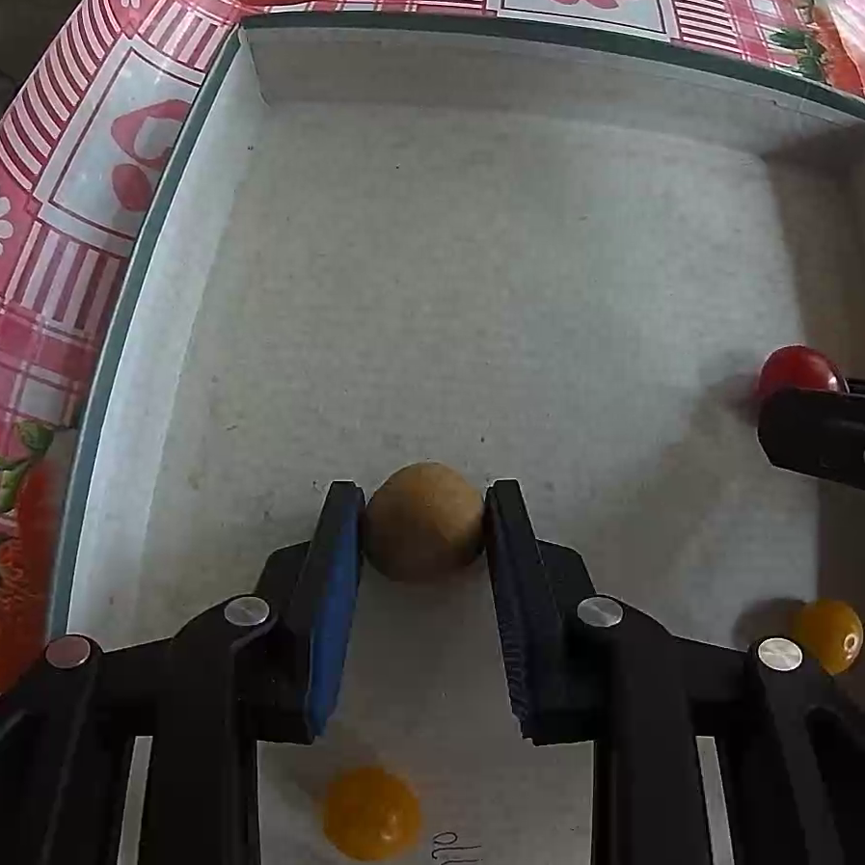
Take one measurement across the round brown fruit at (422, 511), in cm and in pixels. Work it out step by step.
Actual size ~ 2.4 cm
Edge pixels: (421, 582), (424, 461)
Size in pixels = sqrt((424 - 421)**2 + (582 - 461)**2) = 121 px
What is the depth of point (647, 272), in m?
0.151
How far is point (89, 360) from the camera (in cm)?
14.4
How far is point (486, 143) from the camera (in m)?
0.168
